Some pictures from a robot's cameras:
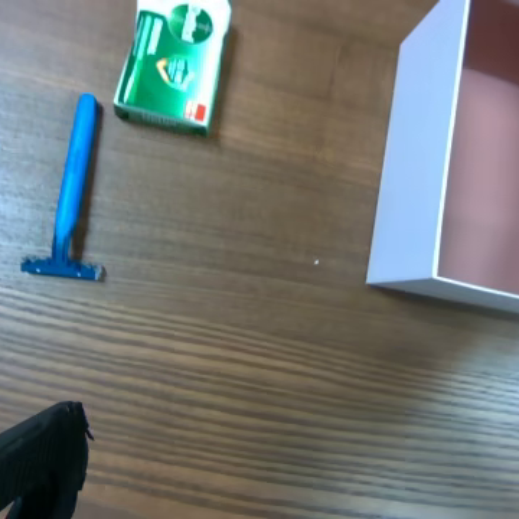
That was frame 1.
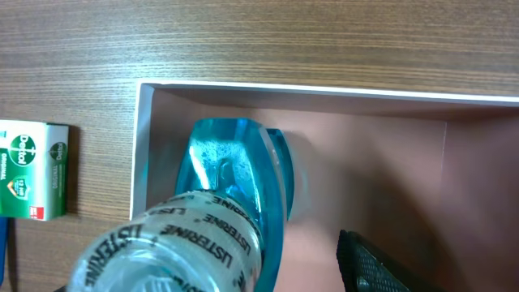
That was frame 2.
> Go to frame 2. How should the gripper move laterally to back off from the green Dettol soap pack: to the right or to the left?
right
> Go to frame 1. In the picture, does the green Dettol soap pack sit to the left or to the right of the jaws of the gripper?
left
